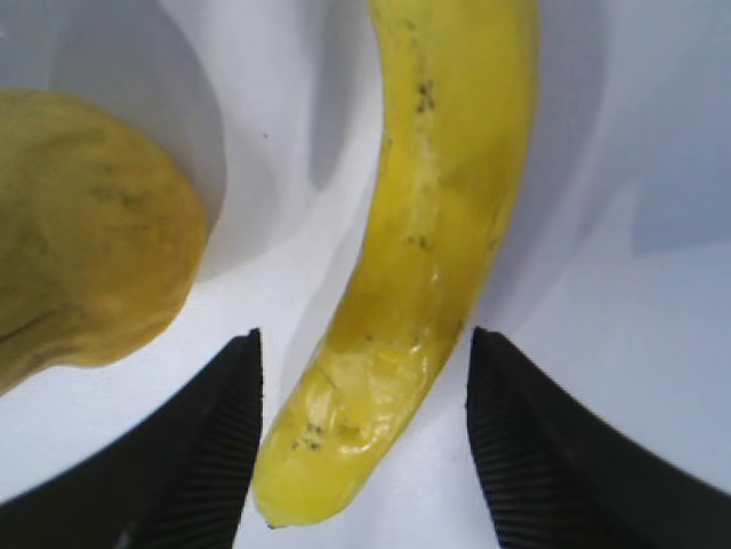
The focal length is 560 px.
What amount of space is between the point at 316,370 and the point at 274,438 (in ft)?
0.100

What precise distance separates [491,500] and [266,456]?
0.283ft

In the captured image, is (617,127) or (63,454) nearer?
(617,127)

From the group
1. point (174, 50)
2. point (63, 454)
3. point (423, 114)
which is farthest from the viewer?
point (63, 454)

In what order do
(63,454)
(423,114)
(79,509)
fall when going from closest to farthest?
1. (79,509)
2. (423,114)
3. (63,454)

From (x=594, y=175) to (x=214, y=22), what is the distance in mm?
116

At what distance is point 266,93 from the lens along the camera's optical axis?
0.167 m

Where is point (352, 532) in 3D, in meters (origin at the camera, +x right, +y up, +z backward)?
(-0.006, -0.104, -0.210)

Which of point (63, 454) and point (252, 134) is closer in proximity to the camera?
point (252, 134)

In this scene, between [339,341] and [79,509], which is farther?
[339,341]

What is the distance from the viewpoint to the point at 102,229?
0.133m

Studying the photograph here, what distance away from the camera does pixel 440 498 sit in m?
0.194

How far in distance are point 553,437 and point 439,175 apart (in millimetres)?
63

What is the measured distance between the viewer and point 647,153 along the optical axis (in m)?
0.147

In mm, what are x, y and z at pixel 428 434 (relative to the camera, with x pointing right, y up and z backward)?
(20, -60, -187)

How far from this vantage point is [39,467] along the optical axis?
0.247 m

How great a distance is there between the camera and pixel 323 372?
0.151 m

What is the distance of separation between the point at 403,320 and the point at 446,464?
0.254 ft

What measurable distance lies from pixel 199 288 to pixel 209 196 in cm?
3.4

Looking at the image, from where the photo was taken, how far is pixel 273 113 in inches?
6.63

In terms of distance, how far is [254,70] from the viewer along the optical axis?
0.166m

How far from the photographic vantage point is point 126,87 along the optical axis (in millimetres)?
178

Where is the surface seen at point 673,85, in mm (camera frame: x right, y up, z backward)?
(76, 42, -141)
